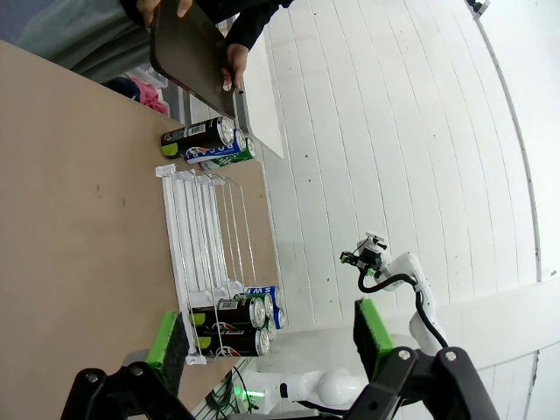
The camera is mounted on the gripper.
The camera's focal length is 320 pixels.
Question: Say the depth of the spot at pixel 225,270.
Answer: about 2.5 feet

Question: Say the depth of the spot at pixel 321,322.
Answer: about 6.9 feet

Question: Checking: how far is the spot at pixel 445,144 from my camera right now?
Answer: about 6.4 feet

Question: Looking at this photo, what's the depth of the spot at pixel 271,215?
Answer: about 7.2 feet

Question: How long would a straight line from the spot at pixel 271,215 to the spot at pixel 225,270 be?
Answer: about 4.8 feet

